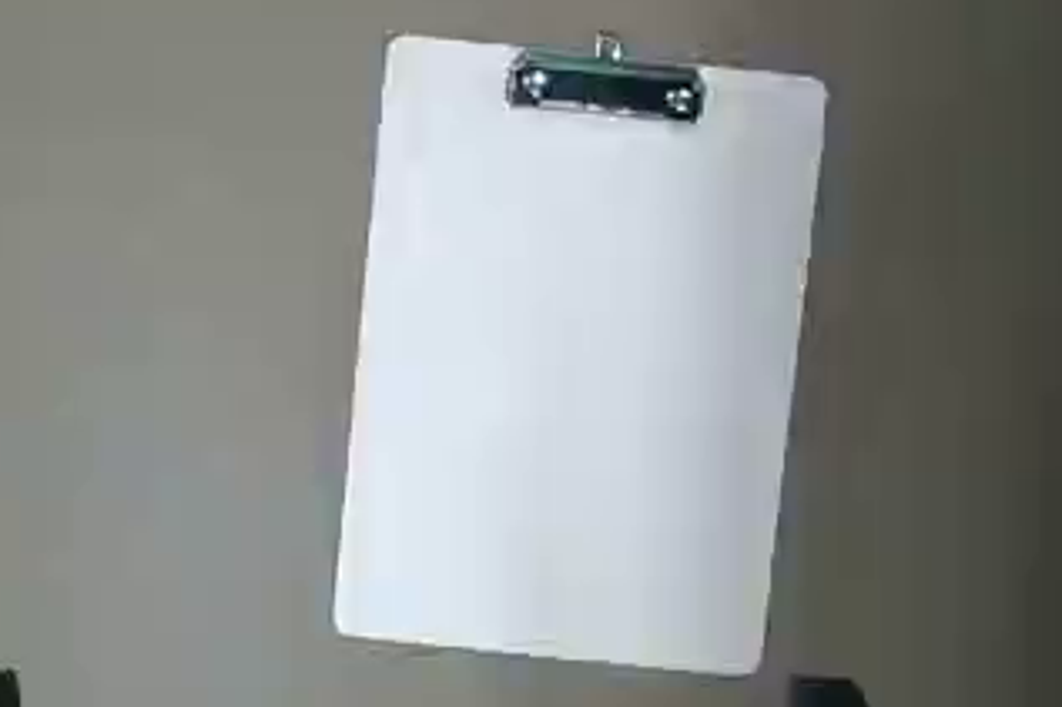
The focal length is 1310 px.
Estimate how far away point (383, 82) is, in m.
0.661
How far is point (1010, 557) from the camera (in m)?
0.668
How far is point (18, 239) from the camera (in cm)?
66.7
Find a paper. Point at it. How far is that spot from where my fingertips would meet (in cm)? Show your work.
Where the fingertips would meet: at (412, 698), depth ≈ 15.6 cm
Paper: at (584, 276), depth ≈ 66.5 cm
Forward = object depth - fingertip depth = 66.5 - 15.6 = 50.9 cm
Right of the fingertips ≈ 6.1 cm
Down from the fingertips ≈ -5.1 cm
Total distance = sqrt(forward^2 + right^2 + down^2) = sqrt(50.9^2 + 6.1^2 + (-5.1)^2) = 51.5 cm
